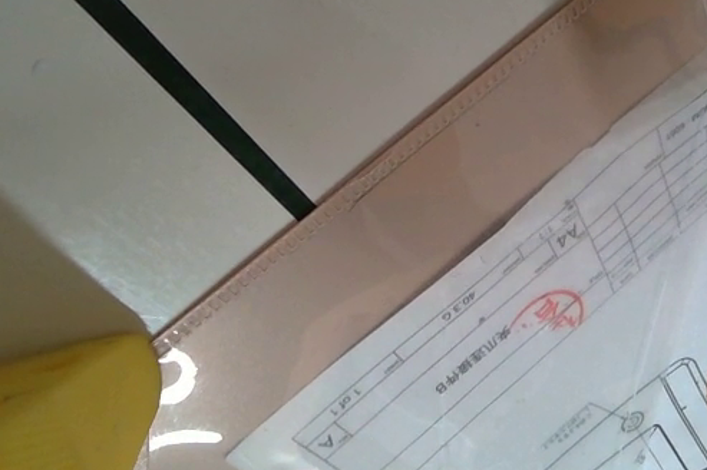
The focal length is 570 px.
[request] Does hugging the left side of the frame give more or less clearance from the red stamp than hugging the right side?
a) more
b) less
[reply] a
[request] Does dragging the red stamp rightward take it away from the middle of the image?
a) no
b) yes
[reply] b
